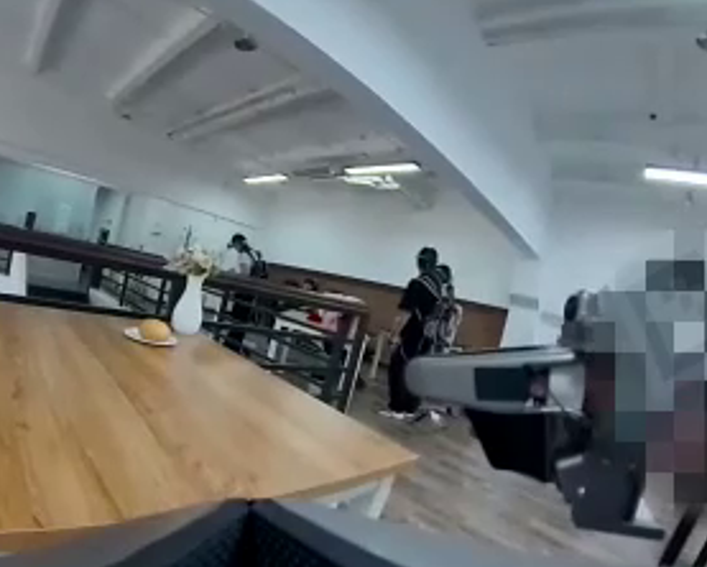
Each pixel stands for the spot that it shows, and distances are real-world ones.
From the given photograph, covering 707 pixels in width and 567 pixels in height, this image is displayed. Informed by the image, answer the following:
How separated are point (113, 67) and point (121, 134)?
4.168ft

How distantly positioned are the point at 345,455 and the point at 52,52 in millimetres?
6193

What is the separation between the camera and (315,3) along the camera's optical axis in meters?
1.743

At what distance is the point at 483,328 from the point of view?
18.394ft

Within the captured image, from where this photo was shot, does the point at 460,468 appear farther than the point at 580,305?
Yes

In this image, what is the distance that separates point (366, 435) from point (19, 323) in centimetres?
88.0

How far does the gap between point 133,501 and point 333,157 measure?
18.969 ft

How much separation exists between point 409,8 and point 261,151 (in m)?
4.183

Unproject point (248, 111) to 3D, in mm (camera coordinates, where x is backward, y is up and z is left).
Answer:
(-4782, 2328, 1293)

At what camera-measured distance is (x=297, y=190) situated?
6757mm

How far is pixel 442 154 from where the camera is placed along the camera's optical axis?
278.0 cm

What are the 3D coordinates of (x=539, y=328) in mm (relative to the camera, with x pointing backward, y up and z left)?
(-5142, -561, -2472)

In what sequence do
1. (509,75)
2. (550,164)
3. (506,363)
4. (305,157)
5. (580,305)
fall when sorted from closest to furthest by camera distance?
(506,363)
(580,305)
(509,75)
(550,164)
(305,157)

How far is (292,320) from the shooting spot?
10.529 feet

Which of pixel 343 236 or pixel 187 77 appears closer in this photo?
pixel 187 77

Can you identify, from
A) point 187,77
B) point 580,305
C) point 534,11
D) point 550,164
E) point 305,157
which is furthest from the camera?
point 305,157

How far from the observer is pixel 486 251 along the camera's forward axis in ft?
18.588

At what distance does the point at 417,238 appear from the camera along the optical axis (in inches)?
237.80

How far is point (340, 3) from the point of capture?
1.901 meters

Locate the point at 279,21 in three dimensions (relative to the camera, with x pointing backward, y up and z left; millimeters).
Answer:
(-1571, 1206, 273)

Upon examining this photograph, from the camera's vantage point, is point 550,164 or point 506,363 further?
point 550,164

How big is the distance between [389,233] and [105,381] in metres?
5.749

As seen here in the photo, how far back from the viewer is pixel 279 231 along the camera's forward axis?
668.1 centimetres
